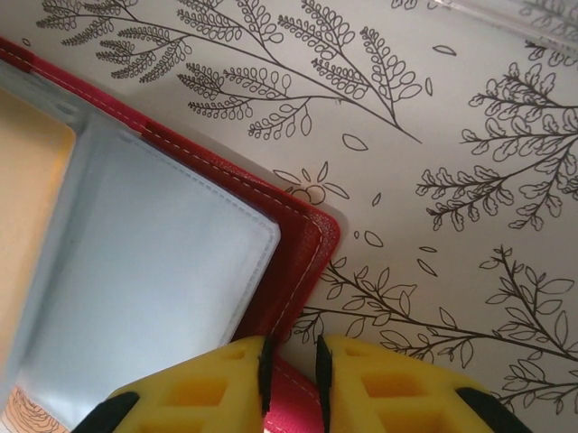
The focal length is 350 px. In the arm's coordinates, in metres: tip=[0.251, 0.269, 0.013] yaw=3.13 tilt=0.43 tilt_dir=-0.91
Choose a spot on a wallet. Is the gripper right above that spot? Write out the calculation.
Wallet: pixel (155, 254)
Where the gripper would land: (297, 347)
Offset right in the image ≈ -0.035 m
Offset up in the image ≈ 0.027 m
Image right, in the arm's axes = (cos(yaw), sin(yaw)) = (cos(3.13), sin(3.13)) = (-1.000, 0.012)
Image up, in the arm's axes = (-sin(yaw), cos(yaw)) = (-0.012, -1.000)
Move = offset right × image right + offset up × image up = -0.035 × (-1.000, 0.012) + 0.027 × (-0.012, -1.000) = (0.035, -0.027) m
Target = tip + move = (0.251, 0.269) + (0.035, -0.027) = (0.286, 0.242) m
Length of the move = √(0.035² + (-0.027)²) = 0.044 m
Lined up (within 0.02 m)? 0.044 ≥ 0.02, so no
